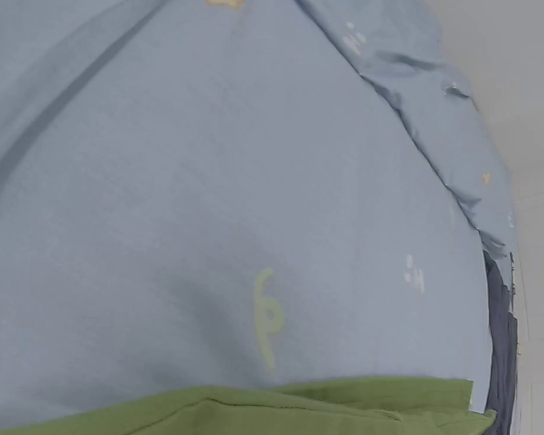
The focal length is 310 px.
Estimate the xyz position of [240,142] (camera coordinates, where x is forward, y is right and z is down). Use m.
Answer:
(0.188, -0.019, -0.045)

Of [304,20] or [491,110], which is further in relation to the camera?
[491,110]

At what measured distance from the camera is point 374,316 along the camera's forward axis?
0.221m

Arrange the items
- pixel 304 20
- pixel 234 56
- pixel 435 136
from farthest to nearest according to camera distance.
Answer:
pixel 435 136
pixel 304 20
pixel 234 56

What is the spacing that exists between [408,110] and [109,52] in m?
0.367

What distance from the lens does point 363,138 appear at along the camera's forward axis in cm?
30.3

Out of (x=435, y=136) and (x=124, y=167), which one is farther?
(x=435, y=136)

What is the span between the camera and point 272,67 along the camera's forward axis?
238 millimetres

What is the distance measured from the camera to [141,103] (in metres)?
0.152

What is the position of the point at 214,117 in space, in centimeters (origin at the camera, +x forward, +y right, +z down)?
(18.0, -3.4, -5.8)

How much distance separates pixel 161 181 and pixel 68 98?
0.058 metres

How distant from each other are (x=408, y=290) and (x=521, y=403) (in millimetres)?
788

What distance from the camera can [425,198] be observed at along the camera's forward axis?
15.08 inches

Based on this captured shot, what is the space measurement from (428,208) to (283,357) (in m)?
0.318

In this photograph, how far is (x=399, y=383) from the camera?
0.203 metres

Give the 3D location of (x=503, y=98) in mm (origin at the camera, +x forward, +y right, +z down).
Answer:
(1234, 1071, -652)

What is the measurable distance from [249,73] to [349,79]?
159 mm

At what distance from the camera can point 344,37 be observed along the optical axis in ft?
1.098

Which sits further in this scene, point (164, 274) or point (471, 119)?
point (471, 119)

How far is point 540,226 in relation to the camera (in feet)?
2.740

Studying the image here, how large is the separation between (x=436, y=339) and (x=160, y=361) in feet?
0.991

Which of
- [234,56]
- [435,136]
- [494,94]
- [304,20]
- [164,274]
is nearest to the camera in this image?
[164,274]

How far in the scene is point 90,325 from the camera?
10.3 cm
